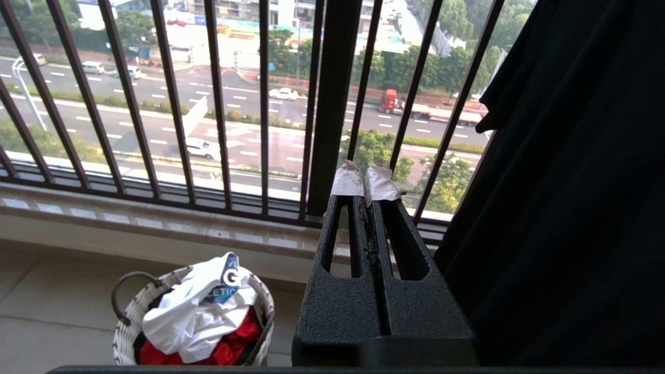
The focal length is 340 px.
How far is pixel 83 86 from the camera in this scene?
3.191ft

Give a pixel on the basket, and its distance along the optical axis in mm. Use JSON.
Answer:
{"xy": [129, 332], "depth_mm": 855}

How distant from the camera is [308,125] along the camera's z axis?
39.61 inches

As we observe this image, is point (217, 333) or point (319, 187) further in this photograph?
point (319, 187)

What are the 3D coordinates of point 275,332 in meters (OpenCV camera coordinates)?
(-0.208, 0.512, 1.192)

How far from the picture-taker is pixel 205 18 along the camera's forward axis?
2.676 feet

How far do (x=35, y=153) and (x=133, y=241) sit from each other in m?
0.44

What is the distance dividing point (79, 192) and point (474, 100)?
4.373 ft

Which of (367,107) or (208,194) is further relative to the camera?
(208,194)

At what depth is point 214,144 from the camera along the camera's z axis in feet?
3.57

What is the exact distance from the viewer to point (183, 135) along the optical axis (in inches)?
41.86

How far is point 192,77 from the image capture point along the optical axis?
0.93m

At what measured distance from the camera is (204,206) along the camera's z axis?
1.18m

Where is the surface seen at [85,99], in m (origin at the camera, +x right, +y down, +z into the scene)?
(-0.741, -0.262, 1.002)

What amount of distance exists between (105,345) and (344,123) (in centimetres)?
102.5

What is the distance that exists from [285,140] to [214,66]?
291 mm

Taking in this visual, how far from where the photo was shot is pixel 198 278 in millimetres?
840
